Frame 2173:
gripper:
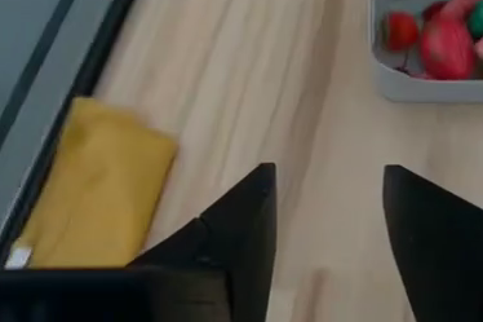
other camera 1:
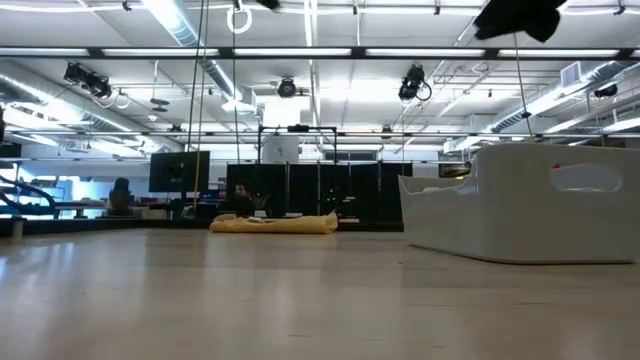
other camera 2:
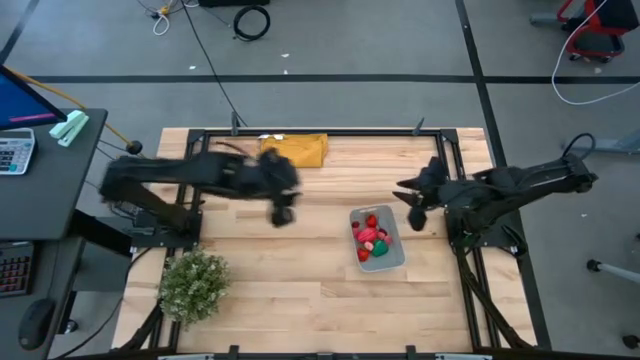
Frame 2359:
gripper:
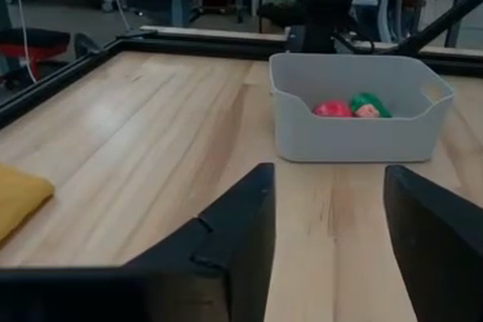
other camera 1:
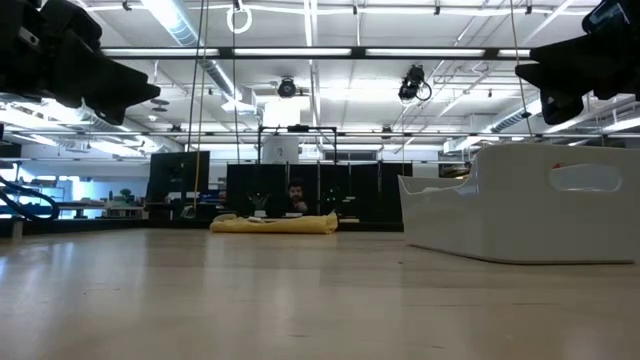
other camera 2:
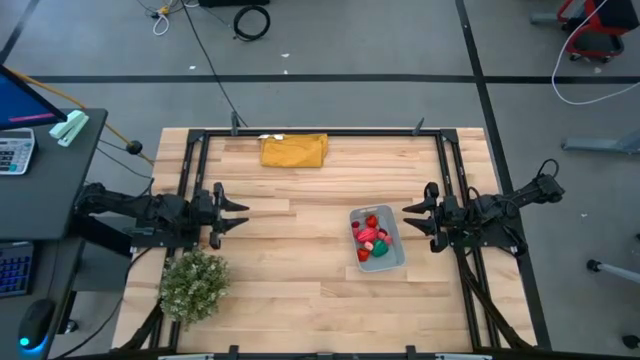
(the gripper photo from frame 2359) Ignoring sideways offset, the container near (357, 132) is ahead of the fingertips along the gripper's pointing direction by 12 in.
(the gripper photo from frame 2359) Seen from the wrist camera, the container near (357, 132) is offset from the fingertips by 2 in to the right.
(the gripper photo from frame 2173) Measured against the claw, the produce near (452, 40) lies right.
